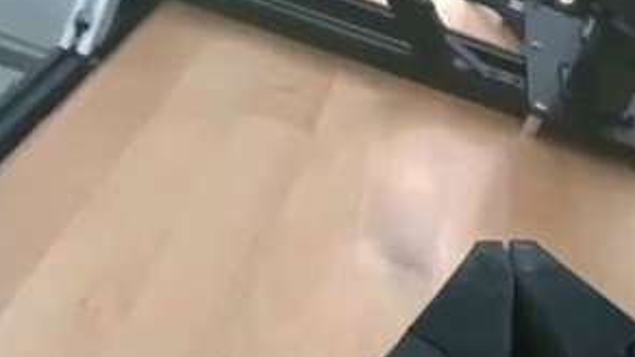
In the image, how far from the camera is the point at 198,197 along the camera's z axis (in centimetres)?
40.2

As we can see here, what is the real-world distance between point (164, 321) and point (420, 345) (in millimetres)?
281

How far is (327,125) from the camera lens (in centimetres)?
48.1

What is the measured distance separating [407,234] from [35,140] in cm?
21.0

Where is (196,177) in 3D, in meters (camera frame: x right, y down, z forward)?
(-0.066, -0.001, 0.414)

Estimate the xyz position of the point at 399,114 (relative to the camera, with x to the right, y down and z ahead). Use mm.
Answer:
(60, -47, 511)

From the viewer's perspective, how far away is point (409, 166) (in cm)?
46.7

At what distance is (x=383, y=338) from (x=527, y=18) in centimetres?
39.4

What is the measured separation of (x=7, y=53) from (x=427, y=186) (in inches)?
57.39

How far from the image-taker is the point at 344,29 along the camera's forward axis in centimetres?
54.8

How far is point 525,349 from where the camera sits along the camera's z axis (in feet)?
0.269

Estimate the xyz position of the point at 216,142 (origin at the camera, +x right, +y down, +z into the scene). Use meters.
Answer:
(-0.059, -0.022, 0.440)

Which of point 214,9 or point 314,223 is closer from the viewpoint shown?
point 314,223

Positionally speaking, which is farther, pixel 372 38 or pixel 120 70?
pixel 372 38

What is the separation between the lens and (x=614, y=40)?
51.1 cm

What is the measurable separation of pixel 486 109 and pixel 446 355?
49.8 cm

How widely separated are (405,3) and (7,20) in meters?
1.503

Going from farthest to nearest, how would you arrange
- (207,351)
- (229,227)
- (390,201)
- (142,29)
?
1. (142,29)
2. (390,201)
3. (229,227)
4. (207,351)

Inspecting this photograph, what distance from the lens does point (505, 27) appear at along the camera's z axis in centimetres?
64.2

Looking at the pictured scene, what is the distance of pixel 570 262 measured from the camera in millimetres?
431

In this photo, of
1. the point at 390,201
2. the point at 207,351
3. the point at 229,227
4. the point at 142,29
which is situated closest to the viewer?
the point at 207,351

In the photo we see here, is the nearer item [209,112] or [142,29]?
[209,112]

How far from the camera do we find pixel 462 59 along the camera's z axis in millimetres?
539
